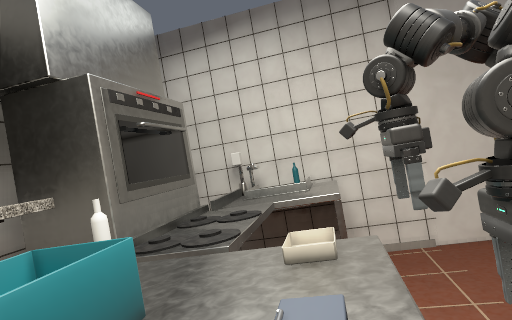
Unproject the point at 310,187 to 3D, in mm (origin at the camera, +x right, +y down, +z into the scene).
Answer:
(549, 277, 3368)

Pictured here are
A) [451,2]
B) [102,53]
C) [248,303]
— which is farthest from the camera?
[451,2]

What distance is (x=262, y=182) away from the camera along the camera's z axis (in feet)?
12.99

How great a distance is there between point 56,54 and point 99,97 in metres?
0.33

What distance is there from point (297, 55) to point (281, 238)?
2.13 metres

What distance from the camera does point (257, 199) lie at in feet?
10.59

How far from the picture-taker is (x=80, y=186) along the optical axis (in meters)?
1.82

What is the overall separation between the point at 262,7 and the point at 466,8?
3.58 meters

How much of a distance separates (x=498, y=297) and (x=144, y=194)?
2512 millimetres

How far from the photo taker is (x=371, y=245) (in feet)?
3.89

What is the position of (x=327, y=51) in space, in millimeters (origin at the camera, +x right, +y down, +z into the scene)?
(802, -1217, 3752)

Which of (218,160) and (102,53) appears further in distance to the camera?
(218,160)

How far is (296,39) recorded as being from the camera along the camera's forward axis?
12.532ft

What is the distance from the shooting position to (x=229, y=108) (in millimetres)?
4015

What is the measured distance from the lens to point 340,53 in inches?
146.56

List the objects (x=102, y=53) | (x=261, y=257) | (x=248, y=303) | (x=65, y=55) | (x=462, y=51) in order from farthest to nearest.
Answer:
(x=102, y=53), (x=65, y=55), (x=261, y=257), (x=248, y=303), (x=462, y=51)

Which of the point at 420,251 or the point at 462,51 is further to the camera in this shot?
the point at 420,251

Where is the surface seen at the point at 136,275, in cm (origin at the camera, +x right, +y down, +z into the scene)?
(-31.9, 30.9, 89.4)

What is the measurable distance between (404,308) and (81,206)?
1.69 meters

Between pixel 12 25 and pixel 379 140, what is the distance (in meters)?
3.29

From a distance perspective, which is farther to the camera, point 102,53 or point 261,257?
point 102,53

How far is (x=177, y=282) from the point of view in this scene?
115.1 cm

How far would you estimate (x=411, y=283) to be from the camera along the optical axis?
2.79 m
